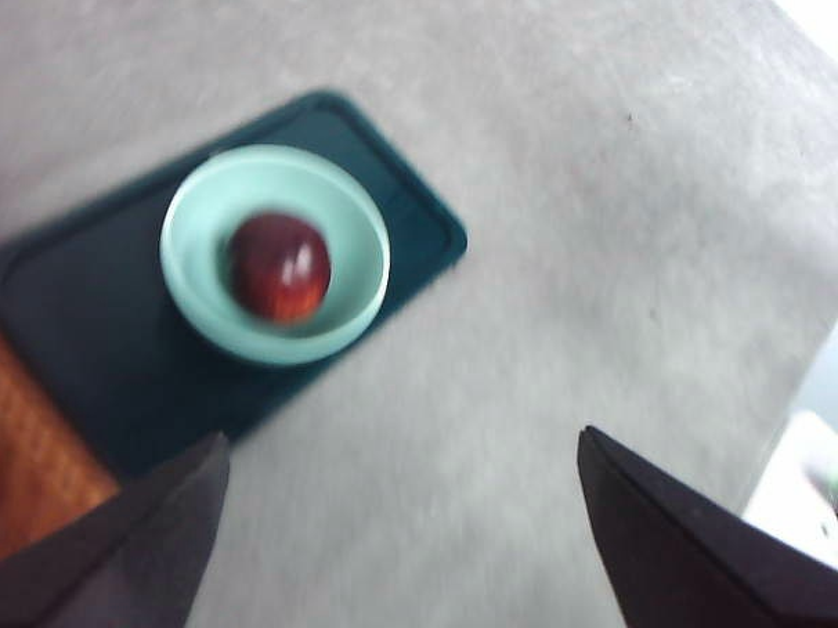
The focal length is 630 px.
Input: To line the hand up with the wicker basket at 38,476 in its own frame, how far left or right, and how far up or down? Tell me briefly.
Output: Go 155 mm to the left and 92 mm down.
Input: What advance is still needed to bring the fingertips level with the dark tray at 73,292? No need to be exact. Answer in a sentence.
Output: Depth-wise, along the approach, the dark tray at 73,292 lies in front of the fingers by 223 mm.
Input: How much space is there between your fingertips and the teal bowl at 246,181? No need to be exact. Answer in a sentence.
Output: From the end effector fingertips to the teal bowl at 246,181 it is 286 mm.
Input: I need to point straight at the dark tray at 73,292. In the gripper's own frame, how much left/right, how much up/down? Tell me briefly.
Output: Go 184 mm to the left and 49 mm down.
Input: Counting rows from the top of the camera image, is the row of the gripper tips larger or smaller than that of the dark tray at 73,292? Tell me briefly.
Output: The row number is larger for the gripper tips.
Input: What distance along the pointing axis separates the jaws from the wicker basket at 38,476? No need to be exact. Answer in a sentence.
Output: For the fingertips to be even with the wicker basket at 38,476, the arm must advance 116 mm.
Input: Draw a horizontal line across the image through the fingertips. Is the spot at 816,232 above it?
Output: Yes.
